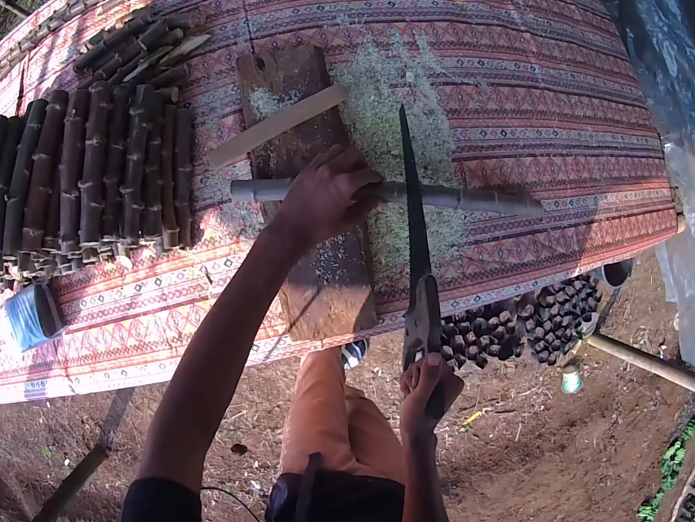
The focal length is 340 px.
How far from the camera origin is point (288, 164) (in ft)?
1.398

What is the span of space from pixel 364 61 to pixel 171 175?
32.8 centimetres

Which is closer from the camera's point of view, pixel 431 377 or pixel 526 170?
pixel 431 377

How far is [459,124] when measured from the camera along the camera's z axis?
46.8 centimetres

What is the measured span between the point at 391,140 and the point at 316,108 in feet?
0.376

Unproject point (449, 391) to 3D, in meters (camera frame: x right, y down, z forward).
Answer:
(0.115, 0.141, 0.338)

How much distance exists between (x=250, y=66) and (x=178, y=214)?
0.235 meters

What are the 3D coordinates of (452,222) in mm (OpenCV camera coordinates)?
(156, -59, 481)

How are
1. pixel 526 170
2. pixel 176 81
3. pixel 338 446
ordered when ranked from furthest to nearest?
pixel 338 446 > pixel 526 170 > pixel 176 81

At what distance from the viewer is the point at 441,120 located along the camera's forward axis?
464mm

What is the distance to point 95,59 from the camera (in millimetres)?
368

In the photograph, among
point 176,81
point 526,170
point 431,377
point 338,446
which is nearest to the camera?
point 431,377

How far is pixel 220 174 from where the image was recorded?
44.0 cm

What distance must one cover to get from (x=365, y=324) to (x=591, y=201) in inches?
19.45

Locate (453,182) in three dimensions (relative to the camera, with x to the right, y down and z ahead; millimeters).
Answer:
(159, -118, 475)

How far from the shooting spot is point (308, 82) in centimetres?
41.9

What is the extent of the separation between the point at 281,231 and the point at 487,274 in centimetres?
32.4

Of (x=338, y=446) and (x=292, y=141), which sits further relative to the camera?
(x=338, y=446)

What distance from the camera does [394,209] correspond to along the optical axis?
462 mm

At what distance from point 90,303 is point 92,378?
0.444 feet

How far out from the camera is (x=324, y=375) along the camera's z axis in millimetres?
716

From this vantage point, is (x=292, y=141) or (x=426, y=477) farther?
(x=292, y=141)

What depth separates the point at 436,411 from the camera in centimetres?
33.3
